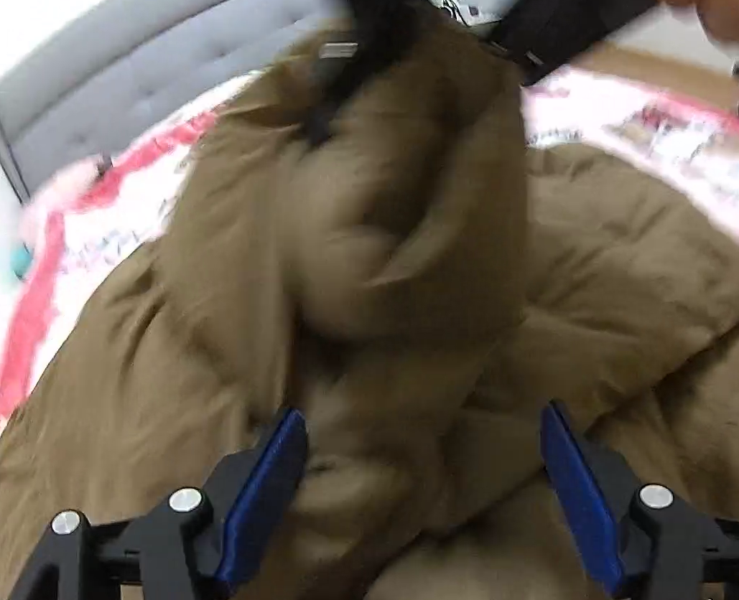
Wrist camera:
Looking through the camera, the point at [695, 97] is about five feet away.
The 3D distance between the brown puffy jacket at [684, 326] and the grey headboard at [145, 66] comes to six feet.
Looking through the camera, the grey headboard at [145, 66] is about four feet away.
